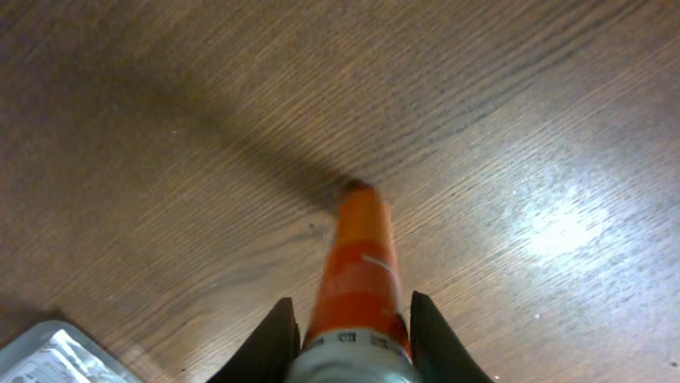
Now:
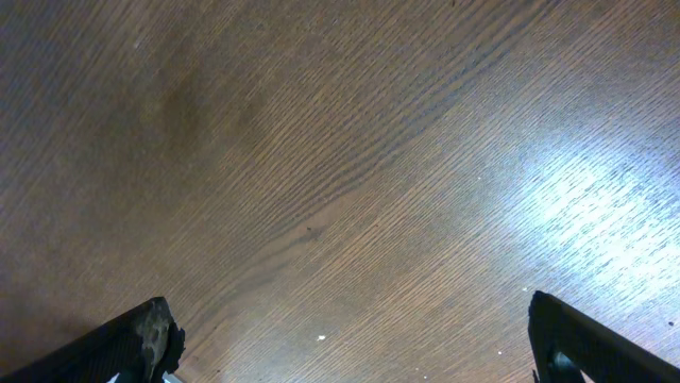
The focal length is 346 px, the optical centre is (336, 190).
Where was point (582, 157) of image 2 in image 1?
[631, 184]
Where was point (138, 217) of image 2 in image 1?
[102, 187]
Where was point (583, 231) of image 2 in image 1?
[612, 263]
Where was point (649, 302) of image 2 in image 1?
[660, 342]
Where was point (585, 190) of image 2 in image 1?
[625, 220]
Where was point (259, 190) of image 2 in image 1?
[258, 174]
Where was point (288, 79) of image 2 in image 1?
[313, 42]
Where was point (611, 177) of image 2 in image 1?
[656, 209]
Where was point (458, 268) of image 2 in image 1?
[471, 287]
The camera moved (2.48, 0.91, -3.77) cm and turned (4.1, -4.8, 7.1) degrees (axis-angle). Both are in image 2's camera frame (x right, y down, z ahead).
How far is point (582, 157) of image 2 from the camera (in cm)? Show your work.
Same point in image 1: (631, 184)
Lens distortion: small
Without the rotation = (631, 184) rotated by (-4.1, 4.8, -7.1) degrees = (682, 168)
Shift in x = 682 - 582 = 100 px
Pixels from centre = 682 - 336 = 346 px
Depth = (focal length * move right - pixels from centre * move ahead) / shift = (346 * 2.48 - 346 * (-3.77)) / 100 = (858.08 - (-1304.42)) / 100 = 2162.5 / 100 = 21.6 cm
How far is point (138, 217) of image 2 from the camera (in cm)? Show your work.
Same point in image 1: (102, 187)
Lens distortion: small
Without the rotation = (102, 187) rotated by (-4.1, 4.8, -7.1) degrees = (144, 237)
Shift in y = 237 - 217 = 20 px
Pixels from centre = 237 - 190 = 47 px
Depth = (focal length * move down - pixels from centre * move ahead) / shift = (346 * 0.91 - 47 * (-3.77)) / 20 = (314.86 - (-177.19)) / 20 = 492.05 / 20 = 24.6 cm
